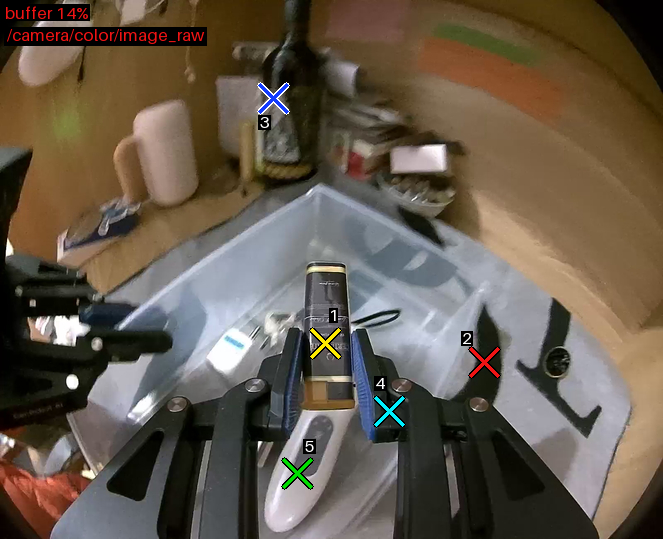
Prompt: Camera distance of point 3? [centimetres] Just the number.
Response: 22.5

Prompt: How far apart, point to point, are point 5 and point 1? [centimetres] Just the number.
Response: 8.8

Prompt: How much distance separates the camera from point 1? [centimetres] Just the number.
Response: 11.4

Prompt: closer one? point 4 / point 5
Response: point 4

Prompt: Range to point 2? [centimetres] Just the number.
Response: 19.4

